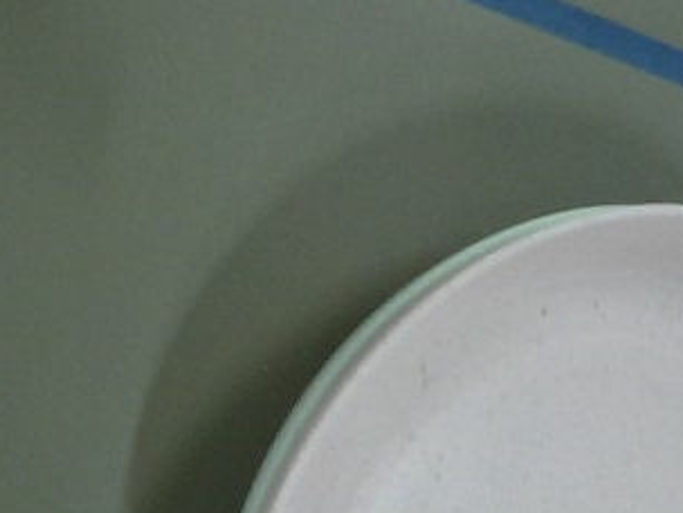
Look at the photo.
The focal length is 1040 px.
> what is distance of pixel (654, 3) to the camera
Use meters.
0.307
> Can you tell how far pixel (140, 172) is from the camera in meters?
0.249
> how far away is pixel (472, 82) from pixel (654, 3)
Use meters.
0.067
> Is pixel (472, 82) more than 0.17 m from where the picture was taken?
yes
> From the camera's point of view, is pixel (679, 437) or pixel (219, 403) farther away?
pixel (679, 437)
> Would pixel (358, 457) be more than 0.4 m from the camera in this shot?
no
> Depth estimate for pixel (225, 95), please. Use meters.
0.255
